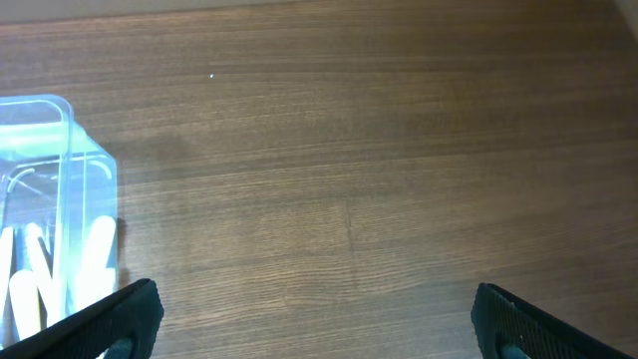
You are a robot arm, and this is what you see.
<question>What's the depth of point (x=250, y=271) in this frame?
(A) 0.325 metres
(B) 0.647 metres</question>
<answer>A</answer>
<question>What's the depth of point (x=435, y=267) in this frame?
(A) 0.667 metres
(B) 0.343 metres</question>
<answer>B</answer>
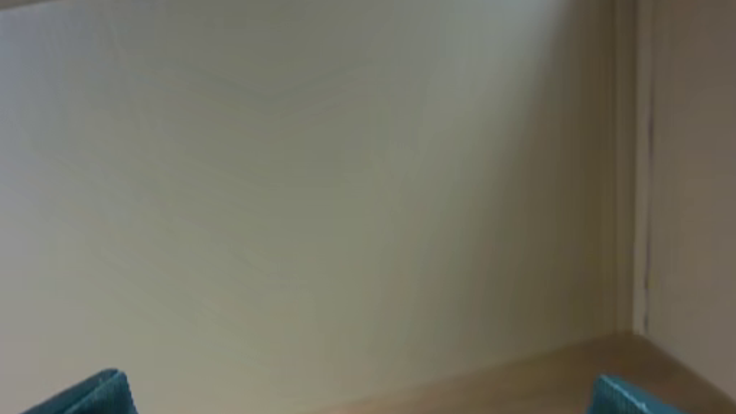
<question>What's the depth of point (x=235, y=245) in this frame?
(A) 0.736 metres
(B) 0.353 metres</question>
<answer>A</answer>
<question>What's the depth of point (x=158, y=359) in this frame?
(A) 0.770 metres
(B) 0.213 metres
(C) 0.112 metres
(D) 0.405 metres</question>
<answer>A</answer>
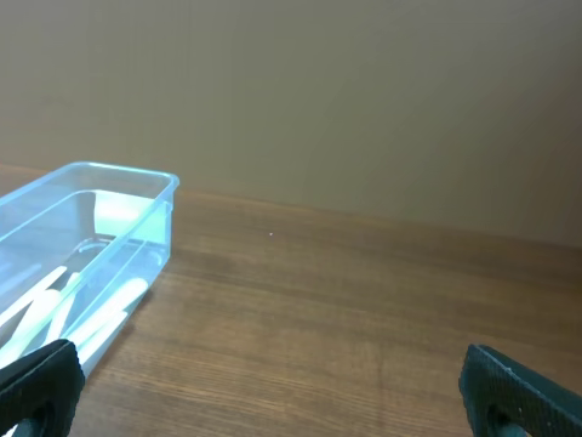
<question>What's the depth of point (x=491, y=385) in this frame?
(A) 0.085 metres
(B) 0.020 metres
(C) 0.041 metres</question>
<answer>A</answer>
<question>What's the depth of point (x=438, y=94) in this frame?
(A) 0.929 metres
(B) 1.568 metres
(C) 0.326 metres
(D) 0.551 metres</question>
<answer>D</answer>
